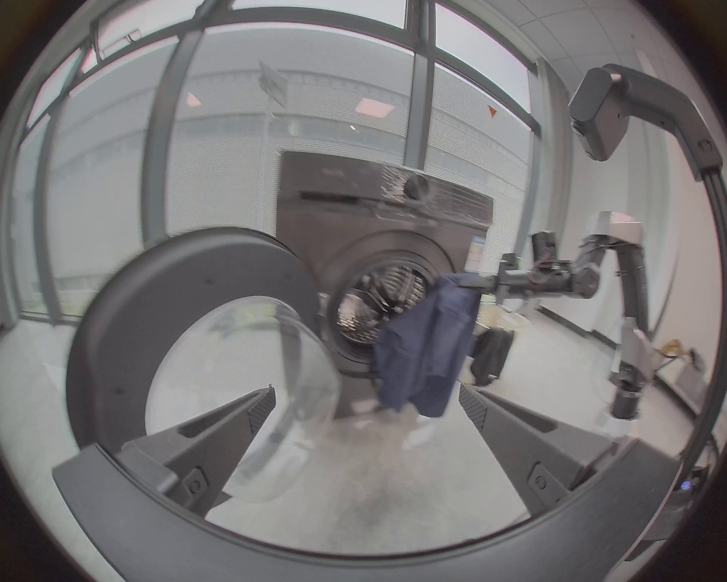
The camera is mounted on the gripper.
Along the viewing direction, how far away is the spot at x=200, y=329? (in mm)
About 156 mm.
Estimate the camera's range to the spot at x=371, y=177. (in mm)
372 mm or so.
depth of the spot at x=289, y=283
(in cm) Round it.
About 29 cm.
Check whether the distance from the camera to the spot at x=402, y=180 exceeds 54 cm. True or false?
False
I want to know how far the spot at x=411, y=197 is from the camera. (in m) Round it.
It's roughly 0.41 m from the lens.
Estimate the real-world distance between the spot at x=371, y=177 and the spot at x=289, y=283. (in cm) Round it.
Approximately 27 cm.
